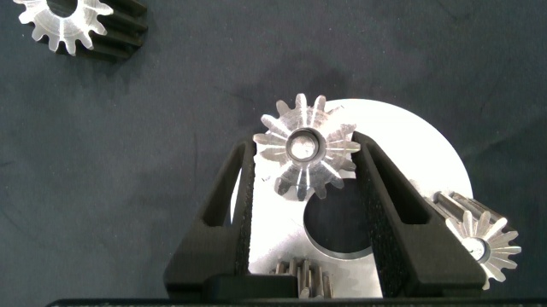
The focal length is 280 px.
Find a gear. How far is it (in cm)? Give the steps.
Pixel: (306, 141)
Endpoints: (278, 161), (349, 124)
Span in the image = √((349 - 278)² + (161 - 124)²) = 80 px
Real span ≈ 3.1 cm
Depth = focal length · real span / span in the image = 280 · 3.1 / 80 = 10.8 cm
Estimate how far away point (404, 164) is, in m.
0.149
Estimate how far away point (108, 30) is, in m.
0.136
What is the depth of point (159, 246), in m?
0.186
